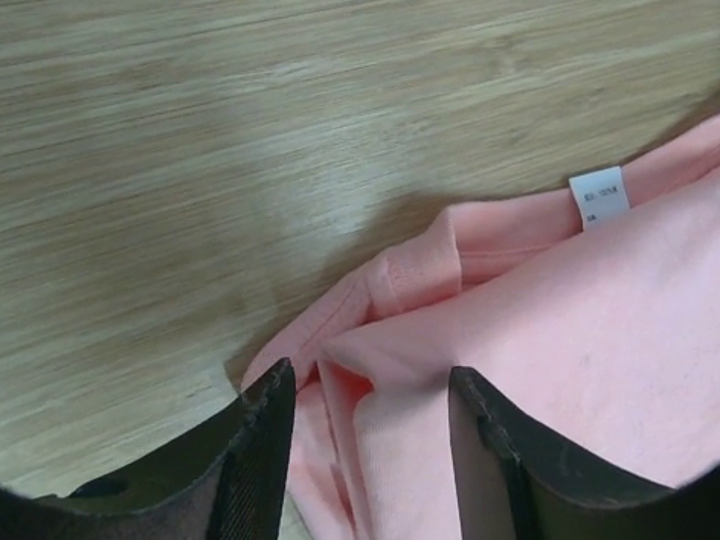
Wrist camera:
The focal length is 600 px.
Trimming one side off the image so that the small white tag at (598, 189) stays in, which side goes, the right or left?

left

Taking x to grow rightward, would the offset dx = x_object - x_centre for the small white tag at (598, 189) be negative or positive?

positive

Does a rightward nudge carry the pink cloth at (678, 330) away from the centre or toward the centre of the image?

away from the centre

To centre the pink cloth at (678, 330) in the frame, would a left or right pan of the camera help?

right

